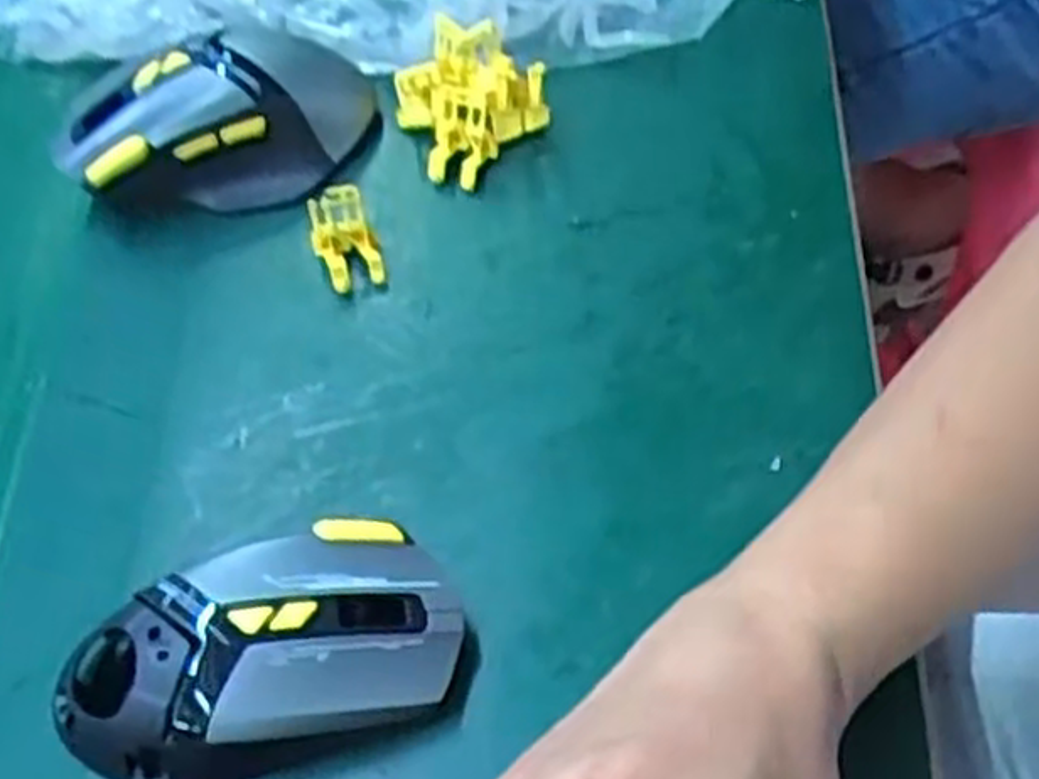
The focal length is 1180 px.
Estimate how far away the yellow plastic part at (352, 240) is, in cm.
43.7
